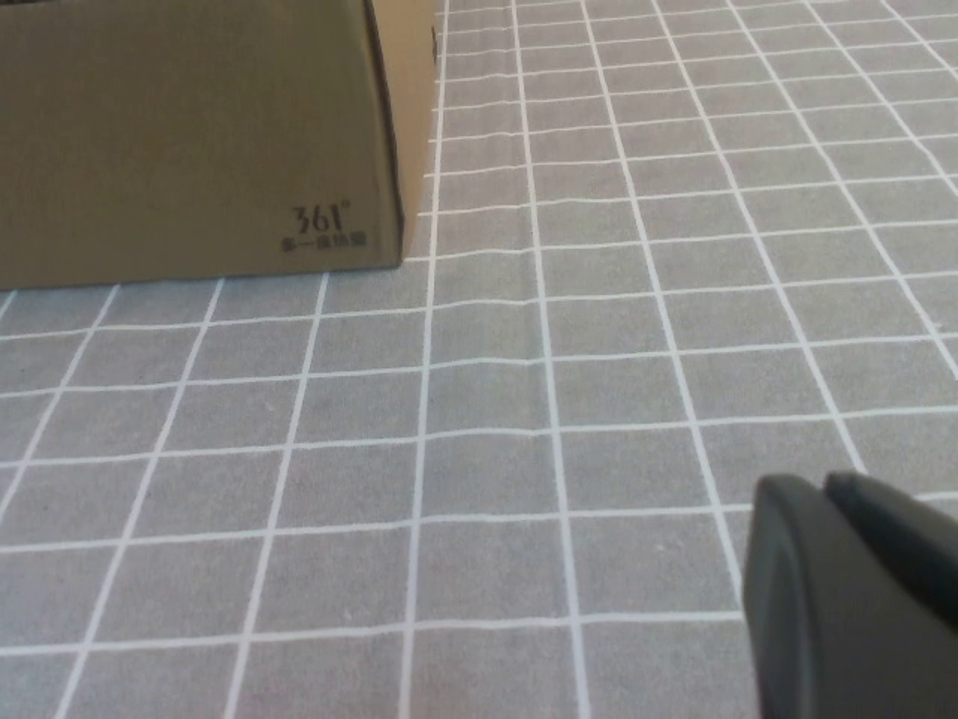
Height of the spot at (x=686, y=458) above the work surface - 0 millimetres
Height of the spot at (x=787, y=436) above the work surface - 0 millimetres
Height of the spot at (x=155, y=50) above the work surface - 105 millimetres
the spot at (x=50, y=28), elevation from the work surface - 116 millimetres
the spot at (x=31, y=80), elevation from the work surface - 97 millimetres
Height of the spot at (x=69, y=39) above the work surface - 112 millimetres
